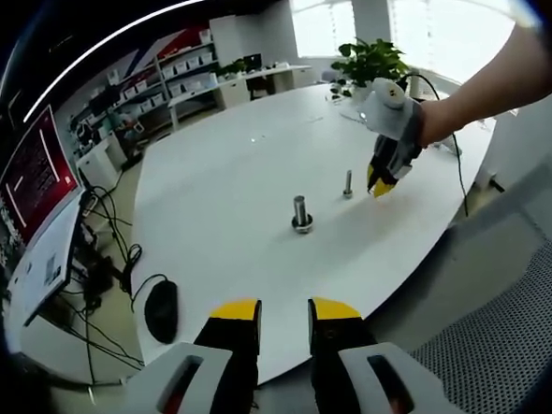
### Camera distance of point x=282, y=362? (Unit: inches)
around 7.8 in

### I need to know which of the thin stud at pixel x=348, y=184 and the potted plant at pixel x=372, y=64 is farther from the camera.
the potted plant

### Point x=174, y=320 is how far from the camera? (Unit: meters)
around 0.248 m

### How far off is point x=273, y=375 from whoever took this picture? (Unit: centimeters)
around 18.7 cm

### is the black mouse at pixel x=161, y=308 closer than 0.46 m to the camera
yes

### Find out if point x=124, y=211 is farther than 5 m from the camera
no

